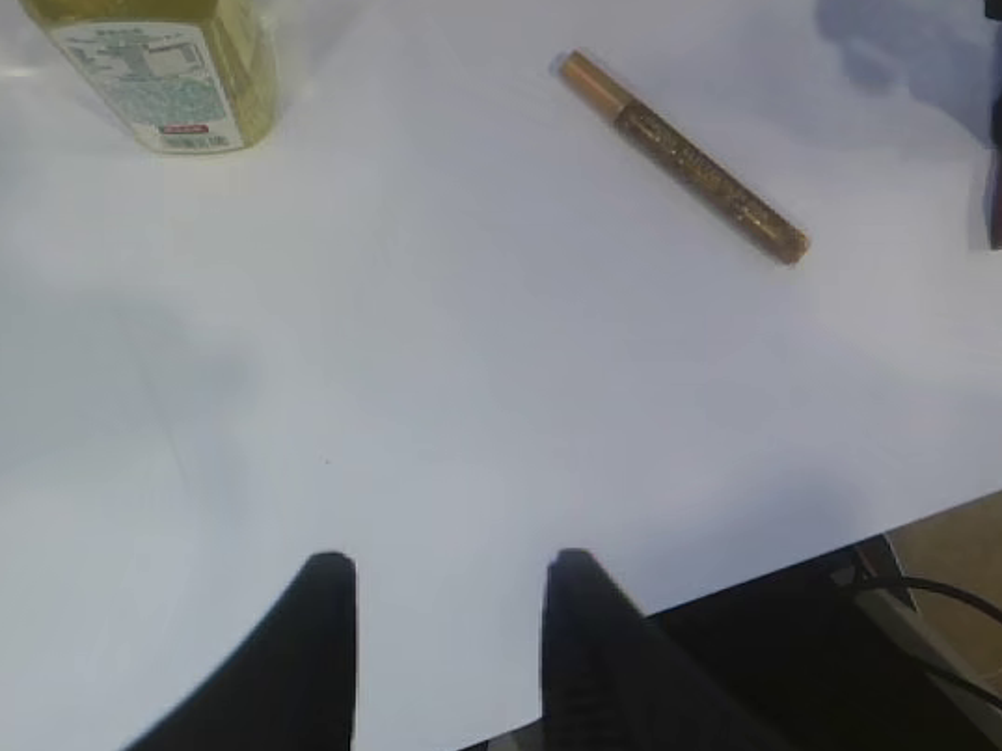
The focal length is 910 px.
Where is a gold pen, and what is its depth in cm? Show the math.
Location: (615, 105)
Opposite edges: (565, 63), (800, 256)
Size in pixels = √((800 - 565)² + (256 - 63)²) = 304 px
True size ≈ 12.8 cm
Distance = focal length × true size / size in pixels = 910 × 12.8 / 304 = 38.3 cm
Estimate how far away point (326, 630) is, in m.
0.096
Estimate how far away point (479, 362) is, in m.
0.392
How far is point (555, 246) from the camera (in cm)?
39.6
